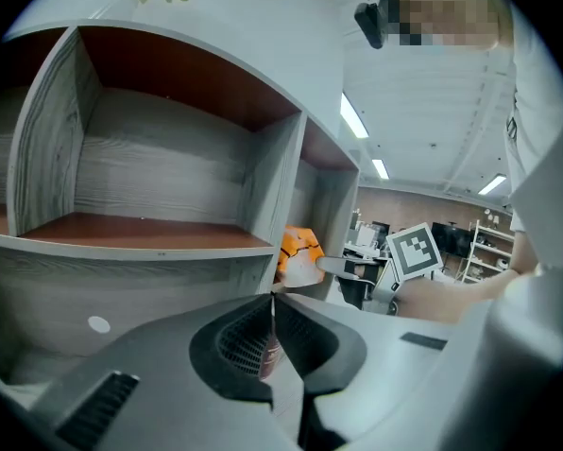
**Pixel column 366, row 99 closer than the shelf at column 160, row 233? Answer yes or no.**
No.

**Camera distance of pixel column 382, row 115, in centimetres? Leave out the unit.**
172

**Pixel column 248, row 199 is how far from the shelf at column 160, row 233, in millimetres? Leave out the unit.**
160

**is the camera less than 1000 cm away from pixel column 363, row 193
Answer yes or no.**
Yes.

